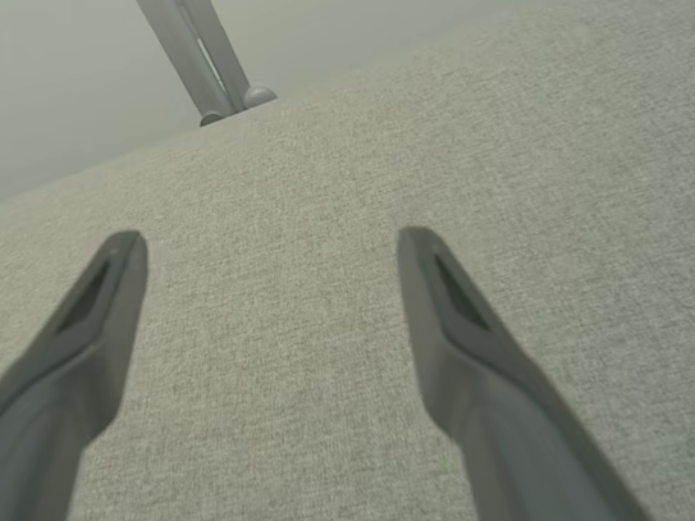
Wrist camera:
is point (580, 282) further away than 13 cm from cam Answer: yes
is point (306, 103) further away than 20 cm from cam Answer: yes
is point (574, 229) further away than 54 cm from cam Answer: no
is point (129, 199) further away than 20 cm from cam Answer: yes
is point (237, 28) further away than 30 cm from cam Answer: yes
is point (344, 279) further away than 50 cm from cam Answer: no
